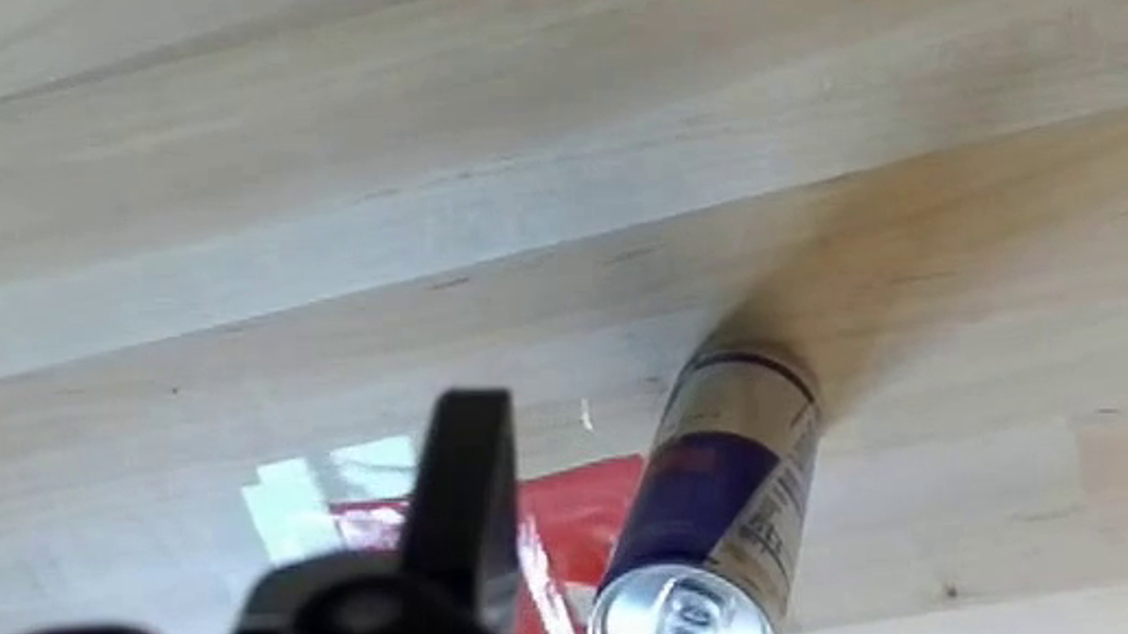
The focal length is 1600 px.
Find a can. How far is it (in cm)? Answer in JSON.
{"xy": [715, 523], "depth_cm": 43.7}
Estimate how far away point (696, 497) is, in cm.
44.8
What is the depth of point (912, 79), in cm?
49.2
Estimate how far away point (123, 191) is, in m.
0.56
